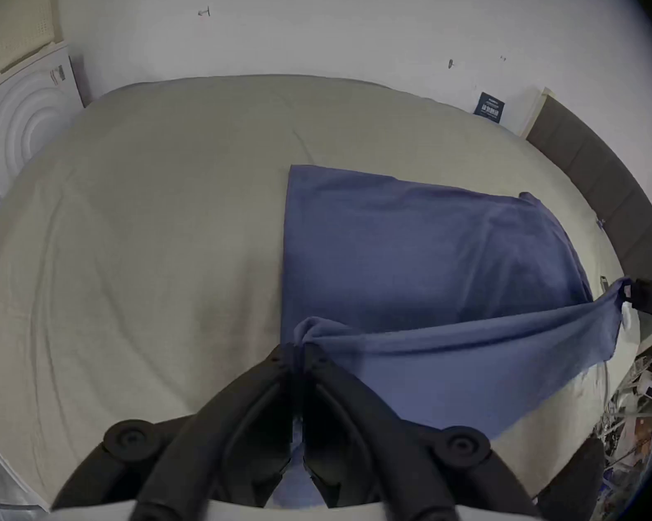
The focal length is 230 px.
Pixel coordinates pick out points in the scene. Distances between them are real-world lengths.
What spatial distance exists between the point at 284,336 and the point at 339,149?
30.4cm

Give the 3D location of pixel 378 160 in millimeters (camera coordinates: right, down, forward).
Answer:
(89, -162, 356)

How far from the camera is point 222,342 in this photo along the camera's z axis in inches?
6.87

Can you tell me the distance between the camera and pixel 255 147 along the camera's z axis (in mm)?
325

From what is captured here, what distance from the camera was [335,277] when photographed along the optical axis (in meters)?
0.221

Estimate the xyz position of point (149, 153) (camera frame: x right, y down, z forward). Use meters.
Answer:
(-0.294, -0.180, 0.290)

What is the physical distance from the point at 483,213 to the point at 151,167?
0.515m

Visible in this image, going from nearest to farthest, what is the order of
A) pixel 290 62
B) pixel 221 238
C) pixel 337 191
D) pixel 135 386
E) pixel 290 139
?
pixel 135 386, pixel 221 238, pixel 337 191, pixel 290 139, pixel 290 62

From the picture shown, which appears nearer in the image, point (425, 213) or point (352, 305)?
point (352, 305)

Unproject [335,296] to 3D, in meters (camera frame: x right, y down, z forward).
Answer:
(0.009, 0.033, 0.211)

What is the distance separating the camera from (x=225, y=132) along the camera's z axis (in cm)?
34.4

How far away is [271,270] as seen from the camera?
218 millimetres

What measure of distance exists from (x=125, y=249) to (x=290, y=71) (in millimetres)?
866

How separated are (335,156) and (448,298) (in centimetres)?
25.7

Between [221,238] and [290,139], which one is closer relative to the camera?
[221,238]

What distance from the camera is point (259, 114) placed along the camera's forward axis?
0.404 meters

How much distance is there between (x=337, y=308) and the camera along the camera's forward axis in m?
0.205

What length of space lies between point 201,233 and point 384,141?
14.38 inches

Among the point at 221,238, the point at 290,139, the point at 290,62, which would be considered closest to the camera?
the point at 221,238

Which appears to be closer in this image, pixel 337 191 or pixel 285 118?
pixel 337 191

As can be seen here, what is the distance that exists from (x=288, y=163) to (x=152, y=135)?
0.297m

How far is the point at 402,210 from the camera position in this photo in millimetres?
281

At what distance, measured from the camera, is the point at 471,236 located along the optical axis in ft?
0.915
